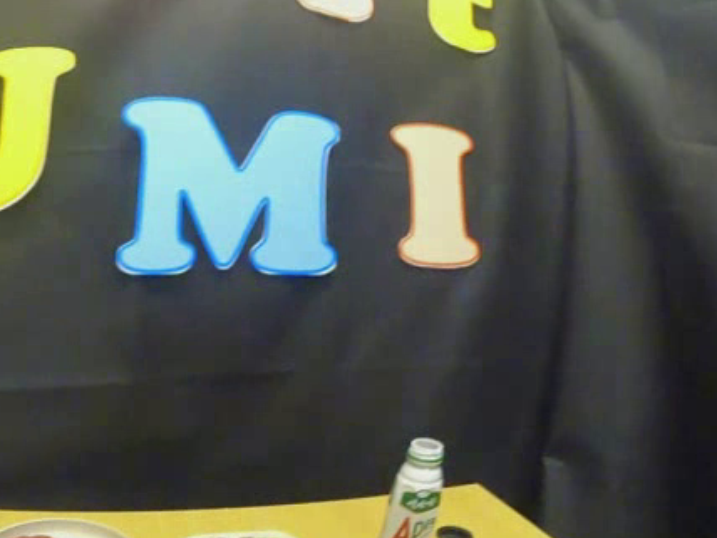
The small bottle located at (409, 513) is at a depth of 52.5 centimeters.
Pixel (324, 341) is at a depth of 90.0 centimeters.
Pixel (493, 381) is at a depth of 108.0 centimeters.
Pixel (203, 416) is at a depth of 79.1 centimeters.
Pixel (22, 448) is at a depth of 64.3 centimeters.
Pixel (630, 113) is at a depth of 99.2 centimeters.
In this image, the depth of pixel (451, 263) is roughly 103.0 centimeters.
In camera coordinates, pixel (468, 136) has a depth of 105.8 centimeters.
